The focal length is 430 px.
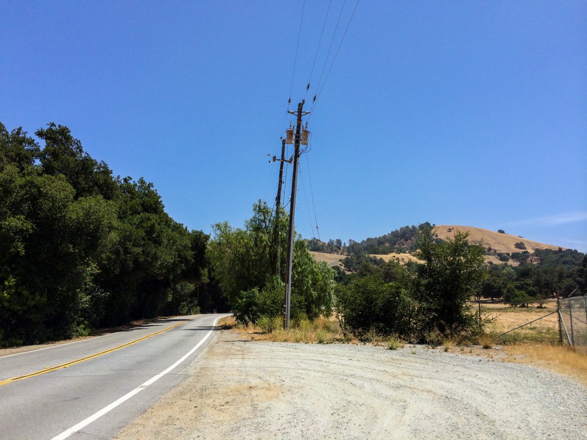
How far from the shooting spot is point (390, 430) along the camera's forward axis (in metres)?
5.91

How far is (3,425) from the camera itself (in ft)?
20.3

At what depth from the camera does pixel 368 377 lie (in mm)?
9688

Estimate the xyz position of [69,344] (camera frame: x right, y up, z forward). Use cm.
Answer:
(-1086, -605, 2095)

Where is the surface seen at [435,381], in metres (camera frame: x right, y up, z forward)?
(3.02, -3.44, 9.16)

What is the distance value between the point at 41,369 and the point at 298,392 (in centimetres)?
775

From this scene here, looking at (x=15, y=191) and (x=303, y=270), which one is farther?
(x=303, y=270)

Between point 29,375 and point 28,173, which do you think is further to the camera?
point 28,173

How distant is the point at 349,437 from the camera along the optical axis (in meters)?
5.64

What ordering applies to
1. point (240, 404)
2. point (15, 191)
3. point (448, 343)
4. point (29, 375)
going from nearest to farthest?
point (240, 404)
point (29, 375)
point (448, 343)
point (15, 191)

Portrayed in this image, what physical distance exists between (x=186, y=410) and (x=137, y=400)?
4.07 feet

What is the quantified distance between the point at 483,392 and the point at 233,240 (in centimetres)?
2440

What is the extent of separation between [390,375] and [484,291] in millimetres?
68186

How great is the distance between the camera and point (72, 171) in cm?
2917

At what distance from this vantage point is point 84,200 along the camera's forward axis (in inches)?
906

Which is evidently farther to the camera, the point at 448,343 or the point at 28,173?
the point at 28,173

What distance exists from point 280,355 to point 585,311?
984cm

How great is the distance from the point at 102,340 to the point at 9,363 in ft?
33.7

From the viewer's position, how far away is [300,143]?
2252cm

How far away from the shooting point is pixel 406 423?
20.4 ft

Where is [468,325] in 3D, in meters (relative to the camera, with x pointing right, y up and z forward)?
(7.41, -4.47, 18.30)

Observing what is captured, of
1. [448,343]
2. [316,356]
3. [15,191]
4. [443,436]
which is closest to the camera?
[443,436]

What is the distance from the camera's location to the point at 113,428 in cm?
601
